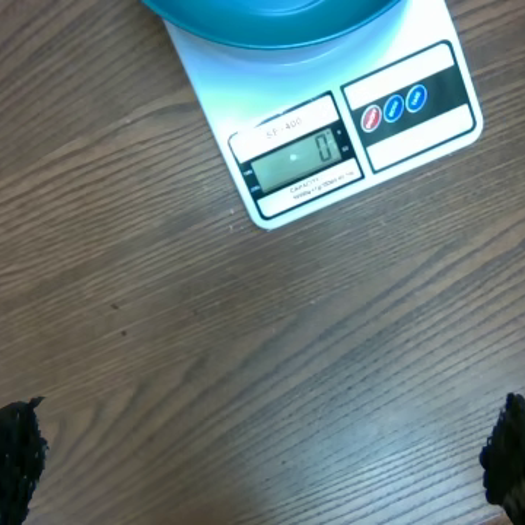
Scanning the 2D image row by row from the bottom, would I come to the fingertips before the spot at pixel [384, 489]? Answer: No
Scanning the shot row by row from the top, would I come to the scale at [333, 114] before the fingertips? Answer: Yes
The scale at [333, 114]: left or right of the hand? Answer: Right
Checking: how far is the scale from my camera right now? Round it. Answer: 11 inches
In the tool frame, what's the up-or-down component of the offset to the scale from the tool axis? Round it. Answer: Up by 1 inch
